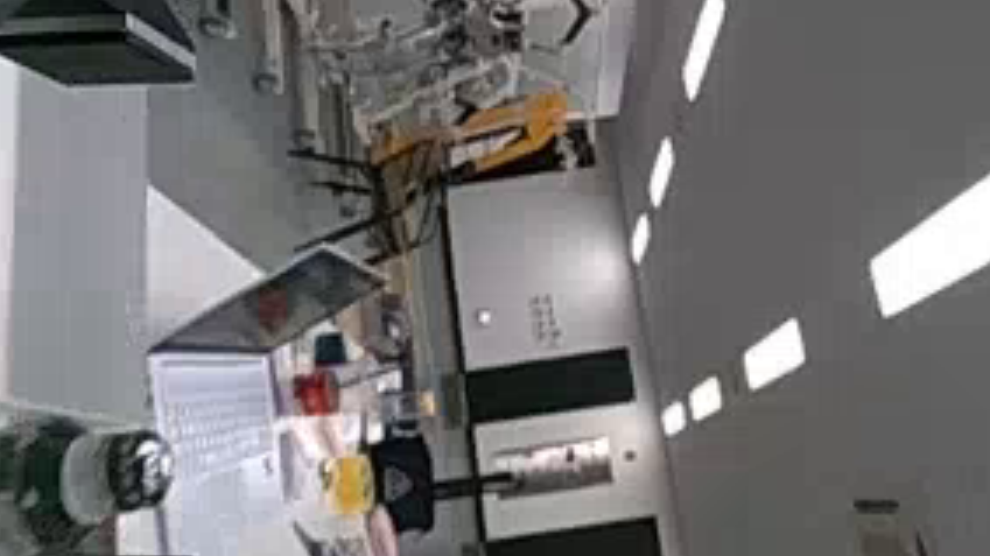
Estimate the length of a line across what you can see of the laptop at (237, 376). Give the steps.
True size ≈ 32.9 cm
Edge pixels: (161, 535), (294, 261)
Apparent size = √((294 − 161)² + (535 − 261)²) = 305 px
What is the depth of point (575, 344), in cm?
681.4
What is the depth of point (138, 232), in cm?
47.7
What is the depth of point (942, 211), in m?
2.686
